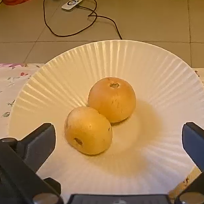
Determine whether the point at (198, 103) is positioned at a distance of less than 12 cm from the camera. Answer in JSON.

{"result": false}

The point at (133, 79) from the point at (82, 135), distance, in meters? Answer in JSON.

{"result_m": 0.101}

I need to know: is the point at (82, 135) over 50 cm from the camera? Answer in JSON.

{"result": false}

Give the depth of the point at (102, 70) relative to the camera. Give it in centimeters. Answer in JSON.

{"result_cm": 30.7}

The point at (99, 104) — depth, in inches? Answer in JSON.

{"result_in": 10.1}

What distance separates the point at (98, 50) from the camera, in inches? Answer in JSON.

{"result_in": 12.2}

